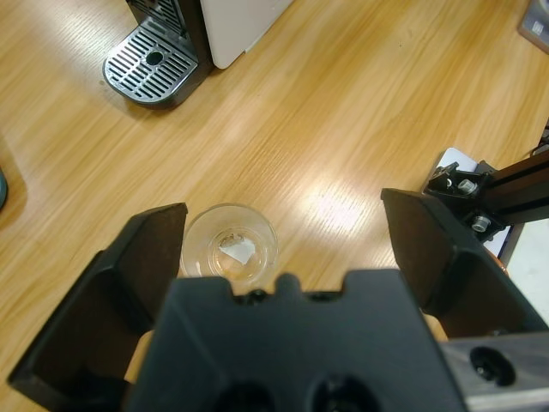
Input: what is distance of the surface at x=327, y=279 to the camera
In inches, please. Roughly is fine. Answer in a sentence.
Output: The depth is 11 inches.
Input: Given 20 inches, is the surface at x=436, y=167 nearer the camera than that?
Output: yes
Input: camera to the cup at x=231, y=246 distance pls
In inches, please. Roughly is fine. Tell me briefly.
Output: 11 inches from the camera.
Input: How far is the surface at x=18, y=181 from where the picture was taken in inches? Roughly is fine. Tell me briefly.
Output: Approximately 10 inches.
Input: Quick check: how far is the cup at x=231, y=246 from the surface at x=445, y=319 in inches? Roughly is fine. Answer in a sentence.
Output: That's roughly 8 inches.
Input: Relative to the camera, is the surface at x=431, y=296 nearer than the surface at x=164, y=202?
Output: yes
Input: Give the depth of the surface at x=425, y=224 relative to the camera. In inches, please. Roughly is fine. Tell me briefly.
Output: 3 inches from the camera.
